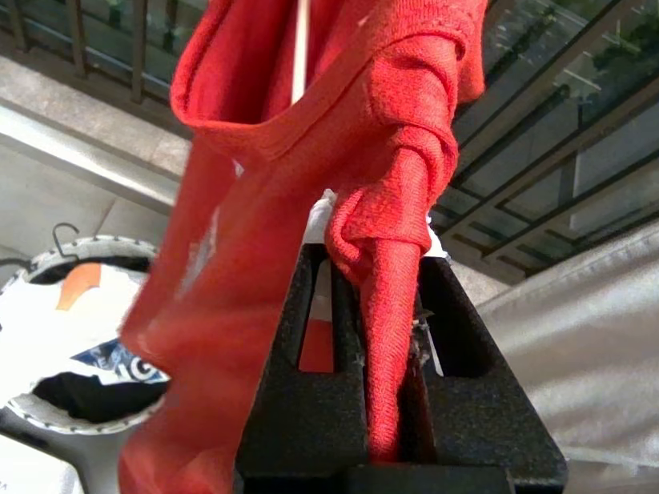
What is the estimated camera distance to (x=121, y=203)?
4.578 ft

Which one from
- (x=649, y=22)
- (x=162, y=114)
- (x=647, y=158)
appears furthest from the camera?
(x=162, y=114)

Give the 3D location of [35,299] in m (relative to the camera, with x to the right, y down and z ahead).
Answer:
(-0.550, 0.097, 0.962)

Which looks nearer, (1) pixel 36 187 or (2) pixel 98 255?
(2) pixel 98 255

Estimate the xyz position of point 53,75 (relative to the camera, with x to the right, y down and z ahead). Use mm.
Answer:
(-639, -396, 1177)

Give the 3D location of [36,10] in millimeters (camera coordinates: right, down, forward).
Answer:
(-635, -513, 1097)

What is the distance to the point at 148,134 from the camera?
1.200 m

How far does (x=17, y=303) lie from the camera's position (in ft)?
3.113

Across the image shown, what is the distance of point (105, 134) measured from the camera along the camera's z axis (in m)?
1.180

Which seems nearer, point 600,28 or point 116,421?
point 600,28

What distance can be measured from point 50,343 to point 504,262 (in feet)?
3.423

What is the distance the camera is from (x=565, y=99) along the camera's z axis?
87.0 cm

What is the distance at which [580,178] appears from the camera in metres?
1.026

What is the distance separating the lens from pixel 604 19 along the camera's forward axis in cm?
71.2

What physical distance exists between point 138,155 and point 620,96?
3.197 feet

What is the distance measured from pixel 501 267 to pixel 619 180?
43.4 centimetres

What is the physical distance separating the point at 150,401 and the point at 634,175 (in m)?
0.976

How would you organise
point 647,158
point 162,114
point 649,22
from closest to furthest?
point 649,22 < point 647,158 < point 162,114

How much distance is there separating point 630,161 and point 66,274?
108.6 cm

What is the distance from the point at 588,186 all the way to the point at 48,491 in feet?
3.861

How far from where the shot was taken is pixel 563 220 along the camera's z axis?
115.7cm

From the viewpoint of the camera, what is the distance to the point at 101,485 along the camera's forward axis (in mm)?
1115
